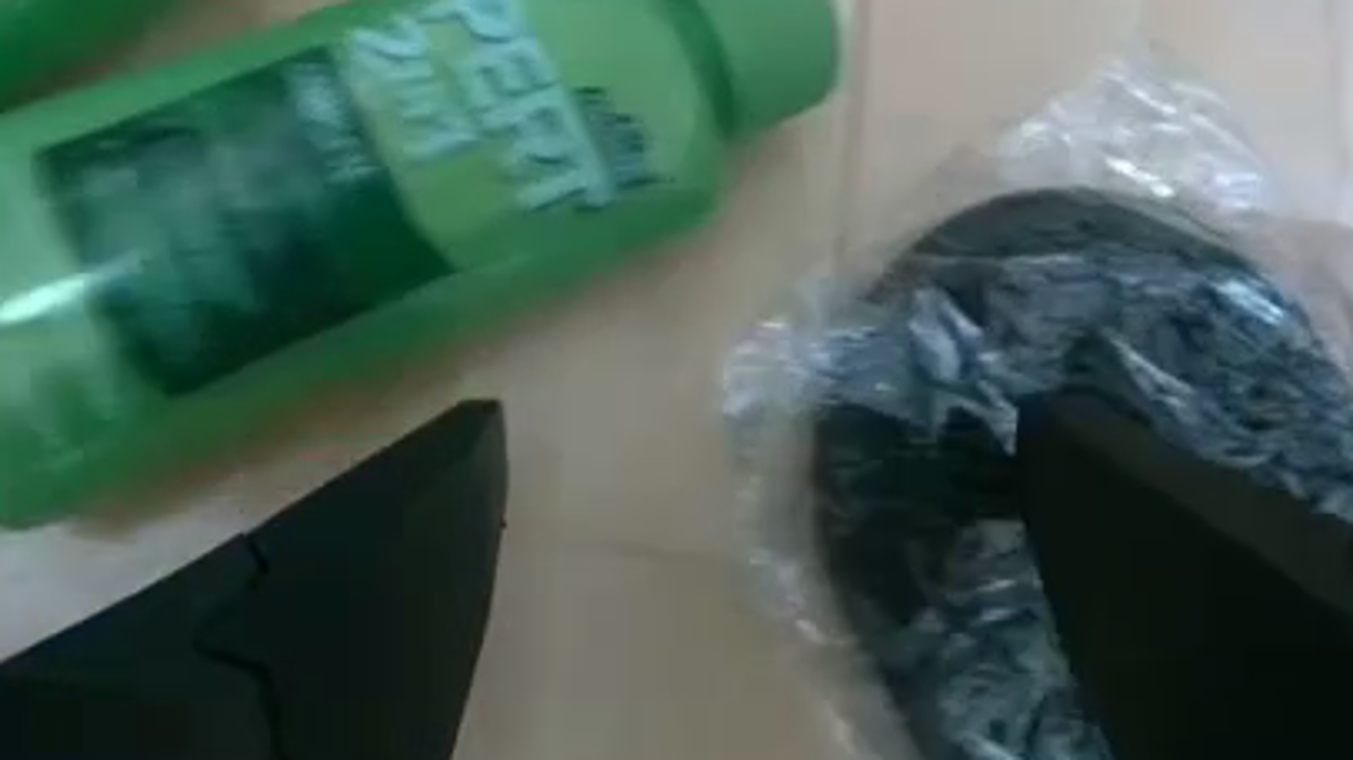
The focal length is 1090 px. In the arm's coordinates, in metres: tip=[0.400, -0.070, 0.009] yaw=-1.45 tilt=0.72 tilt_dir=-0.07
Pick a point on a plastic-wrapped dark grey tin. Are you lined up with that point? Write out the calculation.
Plastic-wrapped dark grey tin: pixel (931, 491)
Going straight down, the gripper lands at: (738, 461)
Offset right in the image ≈ 0.022 m
Offset up in the image ≈ -0.004 m
Image right, in the arm's axes = (cos(yaw), sin(yaw)) = (cos(-1.45), sin(-1.45)) = (0.121, -0.993)
Image up, in the arm's axes = (-sin(yaw), cos(yaw)) = (0.993, 0.121)
Move = offset right × image right + offset up × image up = 0.022 × (0.121, -0.993) + (-0.004) × (0.993, 0.121) = (-0.001, -0.022) m
New position = tip + move = (0.400, -0.070) + (-0.001, -0.022) = (0.399, -0.092) m
Distance to move = √((-0.001)² + (-0.022)²) = 0.022 m
Lined up (within 0.02 m)? 0.022 ≥ 0.02, so no
